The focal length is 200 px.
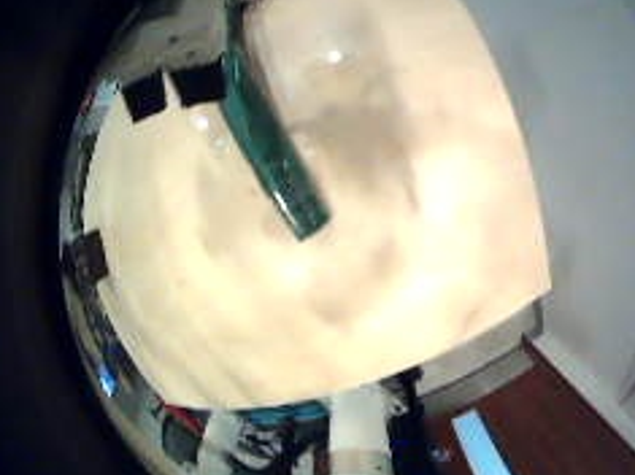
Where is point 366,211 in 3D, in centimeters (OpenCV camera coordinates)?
(4.5, -2.4, 19.1)

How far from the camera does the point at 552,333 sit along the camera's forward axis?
60.0 cm

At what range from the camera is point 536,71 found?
0.24 metres

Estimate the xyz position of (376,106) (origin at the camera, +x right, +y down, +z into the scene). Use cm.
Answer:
(4.3, -12.0, 16.3)

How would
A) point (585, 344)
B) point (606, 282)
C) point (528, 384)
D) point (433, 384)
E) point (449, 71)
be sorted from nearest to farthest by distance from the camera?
point (449, 71), point (606, 282), point (585, 344), point (528, 384), point (433, 384)

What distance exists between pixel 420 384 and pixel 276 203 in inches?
60.97

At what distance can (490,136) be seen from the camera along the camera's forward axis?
13.4cm

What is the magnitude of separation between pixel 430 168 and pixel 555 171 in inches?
28.10

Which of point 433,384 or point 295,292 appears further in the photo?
point 433,384

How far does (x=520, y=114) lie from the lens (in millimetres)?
403

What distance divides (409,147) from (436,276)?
0.458 ft

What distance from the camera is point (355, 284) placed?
0.705 ft

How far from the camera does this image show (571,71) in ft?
0.39

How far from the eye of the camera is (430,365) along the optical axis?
103.9cm

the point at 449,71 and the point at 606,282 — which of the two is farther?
the point at 606,282

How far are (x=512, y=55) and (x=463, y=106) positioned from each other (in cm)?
69.5

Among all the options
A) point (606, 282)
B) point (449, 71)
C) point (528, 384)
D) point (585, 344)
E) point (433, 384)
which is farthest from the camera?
point (433, 384)

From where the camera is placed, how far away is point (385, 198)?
0.18 m

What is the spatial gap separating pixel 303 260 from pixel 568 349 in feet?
5.05

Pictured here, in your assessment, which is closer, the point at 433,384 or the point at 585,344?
the point at 585,344

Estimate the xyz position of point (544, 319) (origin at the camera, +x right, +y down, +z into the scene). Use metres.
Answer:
(1.328, 0.595, 0.662)

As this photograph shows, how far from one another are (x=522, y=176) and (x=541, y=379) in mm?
1534

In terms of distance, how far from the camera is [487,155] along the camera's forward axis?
14.0 centimetres
